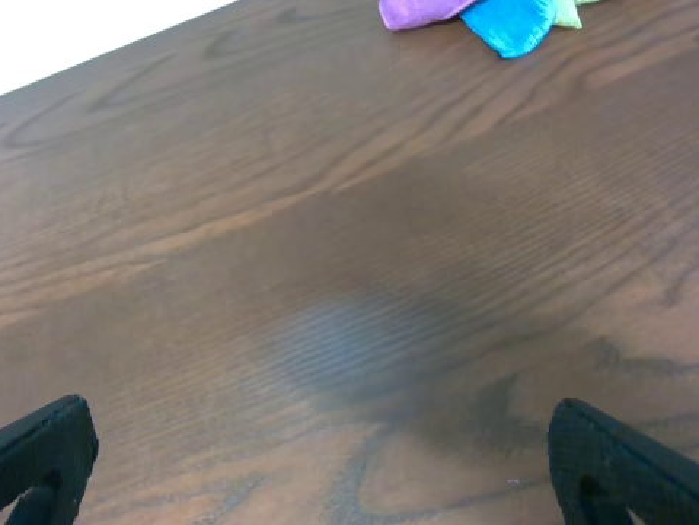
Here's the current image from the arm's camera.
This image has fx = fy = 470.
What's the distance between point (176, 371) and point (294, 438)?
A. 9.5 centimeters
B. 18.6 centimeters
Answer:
A. 9.5 centimeters
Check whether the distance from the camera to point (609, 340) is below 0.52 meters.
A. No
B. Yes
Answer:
B. Yes
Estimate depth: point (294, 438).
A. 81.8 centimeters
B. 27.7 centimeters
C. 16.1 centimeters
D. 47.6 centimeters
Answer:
B. 27.7 centimeters
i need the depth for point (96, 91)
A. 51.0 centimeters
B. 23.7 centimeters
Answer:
A. 51.0 centimeters
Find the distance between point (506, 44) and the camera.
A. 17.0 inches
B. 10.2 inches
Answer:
A. 17.0 inches
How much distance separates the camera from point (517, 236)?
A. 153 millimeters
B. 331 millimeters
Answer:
B. 331 millimeters
